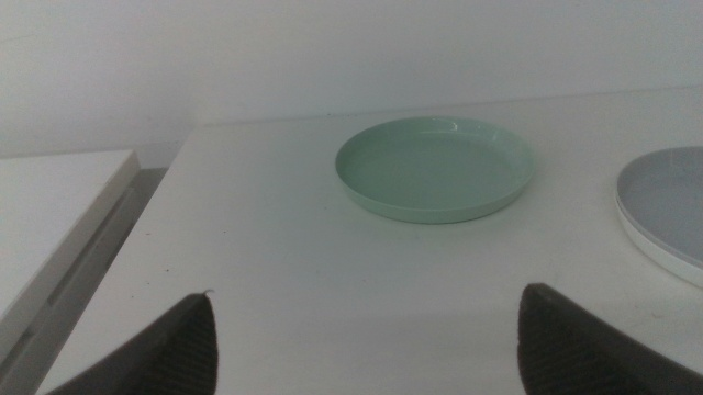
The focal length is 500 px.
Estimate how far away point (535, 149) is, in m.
0.50
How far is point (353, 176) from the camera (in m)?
0.48
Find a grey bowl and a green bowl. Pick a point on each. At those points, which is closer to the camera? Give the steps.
Grey bowl: at (670, 203), depth ≈ 39.8 cm
Green bowl: at (436, 168), depth ≈ 48.3 cm
Comparison: 39.8 < 48.3
Answer: grey bowl
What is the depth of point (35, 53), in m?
0.58
